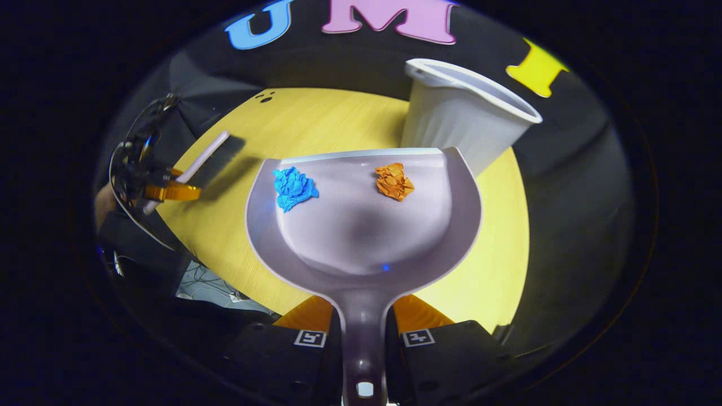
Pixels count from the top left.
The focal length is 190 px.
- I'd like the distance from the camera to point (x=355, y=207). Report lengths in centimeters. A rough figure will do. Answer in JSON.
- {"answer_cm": 18}
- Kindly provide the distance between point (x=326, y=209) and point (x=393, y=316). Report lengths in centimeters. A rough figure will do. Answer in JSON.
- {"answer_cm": 13}
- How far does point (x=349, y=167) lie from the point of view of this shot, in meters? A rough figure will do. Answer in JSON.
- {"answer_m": 0.20}
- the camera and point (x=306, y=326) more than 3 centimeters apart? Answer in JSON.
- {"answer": true}
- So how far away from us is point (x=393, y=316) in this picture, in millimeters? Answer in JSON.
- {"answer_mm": 88}
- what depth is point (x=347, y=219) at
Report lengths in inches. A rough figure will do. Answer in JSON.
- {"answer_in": 7}
